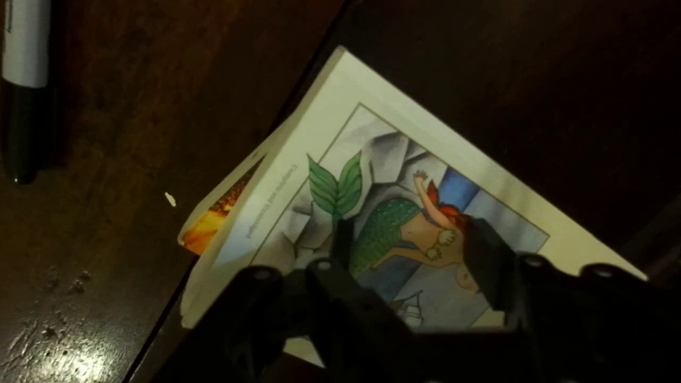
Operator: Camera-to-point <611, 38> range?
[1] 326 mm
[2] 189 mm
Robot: 2
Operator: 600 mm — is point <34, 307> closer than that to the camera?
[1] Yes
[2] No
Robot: 1
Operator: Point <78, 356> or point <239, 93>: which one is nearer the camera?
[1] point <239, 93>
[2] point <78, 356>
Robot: 1
